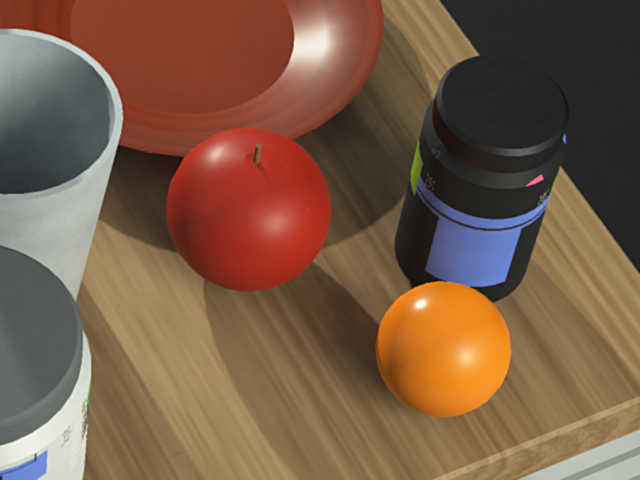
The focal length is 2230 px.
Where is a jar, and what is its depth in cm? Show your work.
Pixel: (482, 175)
Endpoints: (458, 283), (513, 57)
Apparent size = sqrt((513 - 458)^2 + (283 - 57)^2) = 233 px
Actual size ≈ 10.3 cm
Distance = focal length * actual size / apparent size = 2230 * 10.3 / 233 = 98.6 cm
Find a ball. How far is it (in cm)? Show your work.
Pixel: (443, 349)
Endpoints: (376, 349), (510, 349)
Apparent size = 510 - 376 = 134 px
Actual size ≈ 5.6 cm
Distance = focal length * actual size / apparent size = 2230 * 5.6 / 134 = 93.2 cm
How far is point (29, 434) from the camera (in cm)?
75.5
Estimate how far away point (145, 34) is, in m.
1.060
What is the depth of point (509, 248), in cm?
95.3
